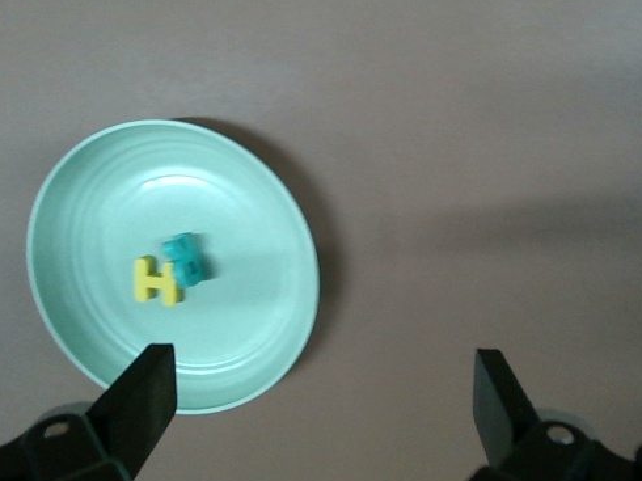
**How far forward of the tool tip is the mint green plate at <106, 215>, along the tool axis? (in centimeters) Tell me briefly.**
That'd be 18.7 cm.

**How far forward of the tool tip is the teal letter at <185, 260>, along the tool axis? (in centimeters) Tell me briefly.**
That'd be 16.8 cm.

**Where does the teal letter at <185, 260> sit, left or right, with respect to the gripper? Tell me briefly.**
left

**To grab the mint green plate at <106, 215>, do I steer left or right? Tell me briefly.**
Left for the mint green plate at <106, 215>.

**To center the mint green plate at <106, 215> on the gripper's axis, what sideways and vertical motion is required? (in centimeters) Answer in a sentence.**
It's 16.3 cm left and 2.2 cm up in the gripper's frame.

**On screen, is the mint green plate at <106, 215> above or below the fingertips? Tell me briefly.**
The mint green plate at <106, 215> appears above the fingertips in the shot.

